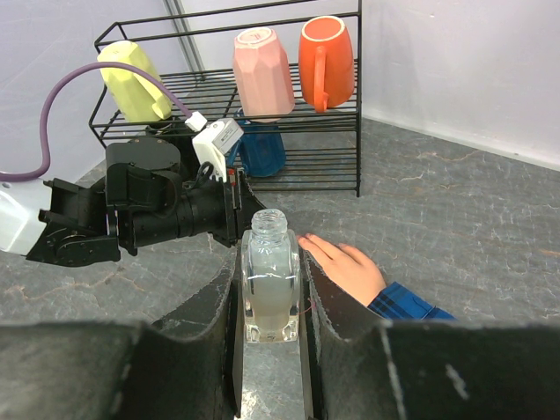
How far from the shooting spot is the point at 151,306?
0.51 meters

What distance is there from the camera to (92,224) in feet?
1.12

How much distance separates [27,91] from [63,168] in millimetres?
177

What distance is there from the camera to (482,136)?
0.61m

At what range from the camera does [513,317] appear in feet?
1.38

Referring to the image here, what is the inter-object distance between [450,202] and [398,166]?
0.360ft

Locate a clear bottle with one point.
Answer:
[267, 262]

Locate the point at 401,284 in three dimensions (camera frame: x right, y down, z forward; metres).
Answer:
(0.166, 0.103, 0.471)

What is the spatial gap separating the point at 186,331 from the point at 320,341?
37 millimetres

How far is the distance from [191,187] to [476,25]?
476 millimetres

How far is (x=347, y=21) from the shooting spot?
61.6 cm

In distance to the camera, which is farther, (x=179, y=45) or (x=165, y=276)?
(x=179, y=45)

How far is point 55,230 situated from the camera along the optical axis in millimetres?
318

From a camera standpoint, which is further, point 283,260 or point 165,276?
point 165,276

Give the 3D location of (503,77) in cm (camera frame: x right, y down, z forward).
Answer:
(34.6, -20.6, 53.0)

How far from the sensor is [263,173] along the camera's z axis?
624 mm

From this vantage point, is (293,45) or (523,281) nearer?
(523,281)

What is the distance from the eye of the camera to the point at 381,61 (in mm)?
634
